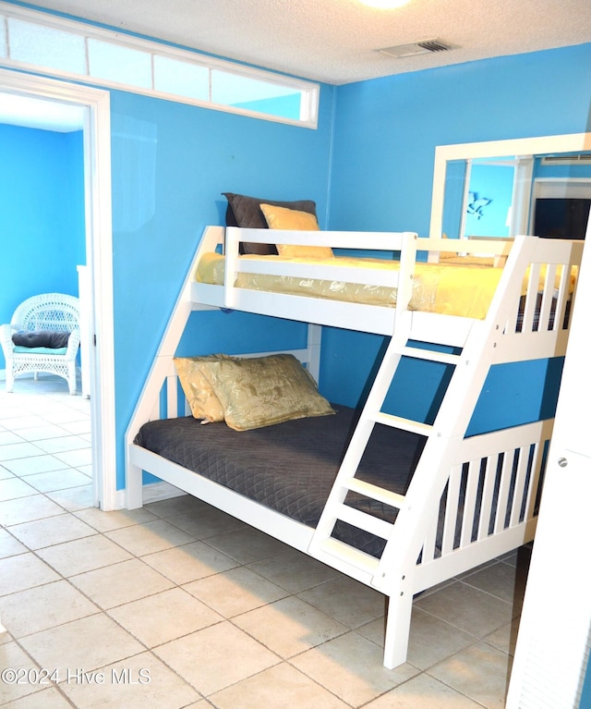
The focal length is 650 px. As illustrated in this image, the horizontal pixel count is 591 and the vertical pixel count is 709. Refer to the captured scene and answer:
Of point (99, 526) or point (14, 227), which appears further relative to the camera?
point (14, 227)

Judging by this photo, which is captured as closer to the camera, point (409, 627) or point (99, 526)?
point (409, 627)

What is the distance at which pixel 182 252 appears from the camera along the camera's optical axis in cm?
354

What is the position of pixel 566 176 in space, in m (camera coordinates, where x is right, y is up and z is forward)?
(1.26, 0.83, 3.02)

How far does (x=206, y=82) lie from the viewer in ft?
11.5

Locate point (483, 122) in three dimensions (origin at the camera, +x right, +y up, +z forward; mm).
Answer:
(960, 1184, 3334)

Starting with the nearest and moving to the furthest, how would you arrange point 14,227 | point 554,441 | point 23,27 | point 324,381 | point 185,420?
point 554,441 → point 23,27 → point 185,420 → point 324,381 → point 14,227

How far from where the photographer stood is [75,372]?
600 cm

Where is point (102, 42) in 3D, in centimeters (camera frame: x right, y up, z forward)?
(-92, 148, 310)

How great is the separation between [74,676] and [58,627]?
30 cm

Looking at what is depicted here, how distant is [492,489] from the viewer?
100 inches

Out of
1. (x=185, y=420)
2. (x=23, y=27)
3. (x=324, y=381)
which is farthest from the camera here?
(x=324, y=381)

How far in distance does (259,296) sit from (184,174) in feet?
2.89

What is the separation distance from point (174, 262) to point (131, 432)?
94 cm

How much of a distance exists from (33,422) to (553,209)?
12.8ft

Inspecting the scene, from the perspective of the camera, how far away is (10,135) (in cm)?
605

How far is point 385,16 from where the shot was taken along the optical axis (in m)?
2.74

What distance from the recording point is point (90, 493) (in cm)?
368

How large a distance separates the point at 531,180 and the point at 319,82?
1.50m

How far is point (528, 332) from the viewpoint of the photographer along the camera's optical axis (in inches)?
93.9

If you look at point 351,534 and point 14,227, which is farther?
point 14,227

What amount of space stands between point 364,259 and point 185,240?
992mm

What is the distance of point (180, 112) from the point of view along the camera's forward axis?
3.39m
